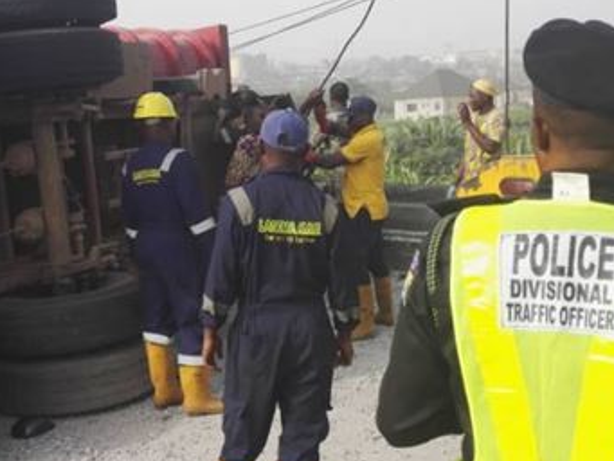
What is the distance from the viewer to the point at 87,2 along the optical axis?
5449mm

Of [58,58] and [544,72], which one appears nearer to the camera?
[544,72]

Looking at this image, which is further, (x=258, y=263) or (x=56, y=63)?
(x=56, y=63)

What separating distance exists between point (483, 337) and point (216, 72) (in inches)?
260

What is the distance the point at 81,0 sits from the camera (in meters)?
5.41

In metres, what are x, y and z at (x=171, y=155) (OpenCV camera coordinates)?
(-0.78, -0.43, 5.30)

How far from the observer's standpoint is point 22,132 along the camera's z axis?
6042mm

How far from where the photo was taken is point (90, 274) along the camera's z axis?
6.01 metres

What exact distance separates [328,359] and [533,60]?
2.29 meters

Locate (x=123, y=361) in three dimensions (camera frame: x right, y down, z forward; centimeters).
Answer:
(-109, 77, 546)

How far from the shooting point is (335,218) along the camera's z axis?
12.6 feet

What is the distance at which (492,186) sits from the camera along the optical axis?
13.6ft

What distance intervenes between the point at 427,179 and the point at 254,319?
22.3 m

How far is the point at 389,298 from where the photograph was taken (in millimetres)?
7069

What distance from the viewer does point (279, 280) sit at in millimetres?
3725

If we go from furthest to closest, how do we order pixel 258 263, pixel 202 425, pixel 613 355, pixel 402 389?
1. pixel 202 425
2. pixel 258 263
3. pixel 402 389
4. pixel 613 355

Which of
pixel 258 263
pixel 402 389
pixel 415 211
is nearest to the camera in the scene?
pixel 402 389

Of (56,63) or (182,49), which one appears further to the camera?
(182,49)

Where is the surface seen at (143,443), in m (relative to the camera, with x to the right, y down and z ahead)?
(-0.88, 1.14, 4.96)

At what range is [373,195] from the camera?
21.6 ft

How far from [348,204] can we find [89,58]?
2.13 m

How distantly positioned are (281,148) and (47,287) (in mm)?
2747

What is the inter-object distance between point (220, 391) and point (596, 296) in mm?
4421
